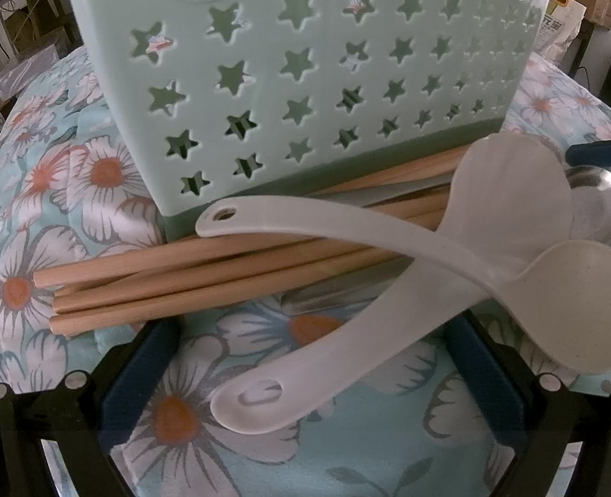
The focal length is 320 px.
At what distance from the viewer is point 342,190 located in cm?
11.8

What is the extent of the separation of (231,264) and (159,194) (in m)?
0.032

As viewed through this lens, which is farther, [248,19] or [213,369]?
[213,369]

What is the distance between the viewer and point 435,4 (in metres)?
0.075

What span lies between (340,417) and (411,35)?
0.382 ft

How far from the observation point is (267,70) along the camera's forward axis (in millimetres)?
76

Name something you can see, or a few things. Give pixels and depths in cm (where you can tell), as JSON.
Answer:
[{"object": "floral-print blue cloth", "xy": [256, 492], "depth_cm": 7.1}, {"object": "long wooden chopsticks", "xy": [203, 281], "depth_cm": 9.9}, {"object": "speckled cream plastic spoon", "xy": [588, 302]}, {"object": "translucent white plastic spoon handle", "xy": [308, 371], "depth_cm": 8.6}, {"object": "white shell-shaped plastic rice paddle", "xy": [514, 197], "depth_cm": 10.0}]

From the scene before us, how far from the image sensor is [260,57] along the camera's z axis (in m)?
0.073

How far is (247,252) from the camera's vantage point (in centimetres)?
10.3

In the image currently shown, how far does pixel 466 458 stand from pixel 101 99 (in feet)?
0.865

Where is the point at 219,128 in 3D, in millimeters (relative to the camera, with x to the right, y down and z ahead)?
(-24, -33, 85)

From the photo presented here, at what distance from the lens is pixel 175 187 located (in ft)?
0.304

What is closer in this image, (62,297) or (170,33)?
(170,33)

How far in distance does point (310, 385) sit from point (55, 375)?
0.311ft

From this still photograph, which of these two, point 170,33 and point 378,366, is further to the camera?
point 378,366

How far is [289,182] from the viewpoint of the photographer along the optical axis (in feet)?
0.363

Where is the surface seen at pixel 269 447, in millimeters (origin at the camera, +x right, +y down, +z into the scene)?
(-10, 56, 79)

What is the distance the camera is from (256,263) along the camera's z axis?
0.333ft
